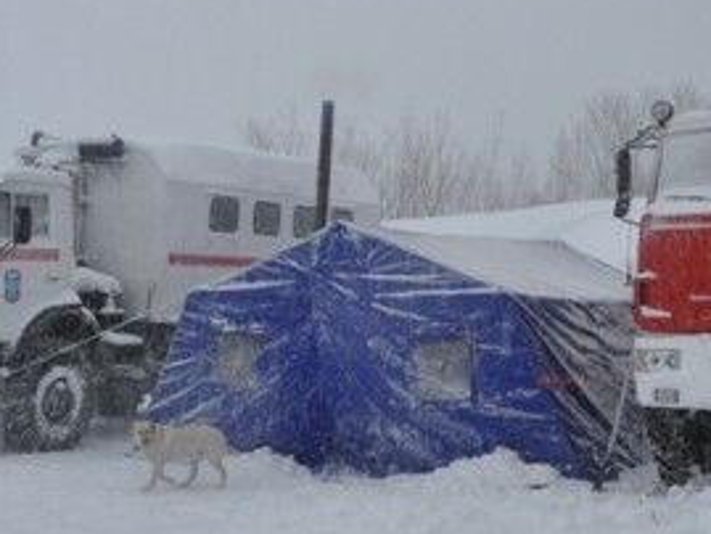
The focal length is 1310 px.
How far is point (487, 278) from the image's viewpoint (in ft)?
37.9

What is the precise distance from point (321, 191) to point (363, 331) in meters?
5.24

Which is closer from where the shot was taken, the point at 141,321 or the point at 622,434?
the point at 622,434

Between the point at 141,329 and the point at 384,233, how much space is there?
4169 millimetres

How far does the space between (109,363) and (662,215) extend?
7.09 metres

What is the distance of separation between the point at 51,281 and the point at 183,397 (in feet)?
7.27

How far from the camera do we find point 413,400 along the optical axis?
11.6 meters

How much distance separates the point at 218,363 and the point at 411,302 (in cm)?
228

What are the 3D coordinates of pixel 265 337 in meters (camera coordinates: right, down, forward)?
(-0.85, 0.66, 12.58)

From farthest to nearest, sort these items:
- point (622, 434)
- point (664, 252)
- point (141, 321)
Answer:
point (141, 321)
point (622, 434)
point (664, 252)

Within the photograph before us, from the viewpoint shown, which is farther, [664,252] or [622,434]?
[622,434]

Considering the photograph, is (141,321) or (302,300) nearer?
(302,300)

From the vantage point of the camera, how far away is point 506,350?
1113cm

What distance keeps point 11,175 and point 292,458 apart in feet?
14.2

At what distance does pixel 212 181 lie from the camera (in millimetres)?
15608

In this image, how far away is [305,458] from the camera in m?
12.3

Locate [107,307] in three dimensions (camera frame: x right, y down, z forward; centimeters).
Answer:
(-276, 45, 1475)

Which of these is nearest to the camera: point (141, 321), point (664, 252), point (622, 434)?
point (664, 252)

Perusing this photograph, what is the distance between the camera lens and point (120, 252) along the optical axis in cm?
1507

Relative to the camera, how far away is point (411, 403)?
38.0ft

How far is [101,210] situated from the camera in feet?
49.9

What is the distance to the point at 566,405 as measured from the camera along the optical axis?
11.2m

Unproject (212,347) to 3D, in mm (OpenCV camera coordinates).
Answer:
(-1383, 776, 12898)
